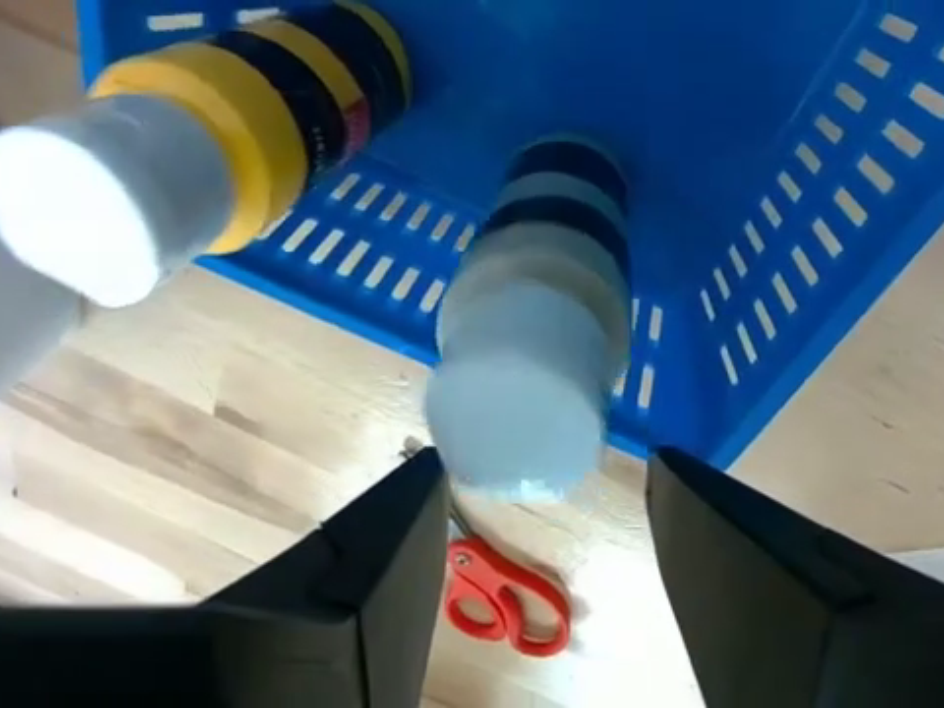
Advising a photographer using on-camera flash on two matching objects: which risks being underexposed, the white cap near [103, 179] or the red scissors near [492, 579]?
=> The red scissors.
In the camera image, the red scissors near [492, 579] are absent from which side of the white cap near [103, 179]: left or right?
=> Left.
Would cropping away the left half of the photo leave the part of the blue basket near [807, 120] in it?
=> Yes.
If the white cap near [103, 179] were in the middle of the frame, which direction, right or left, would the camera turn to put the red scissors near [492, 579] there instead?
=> Right.
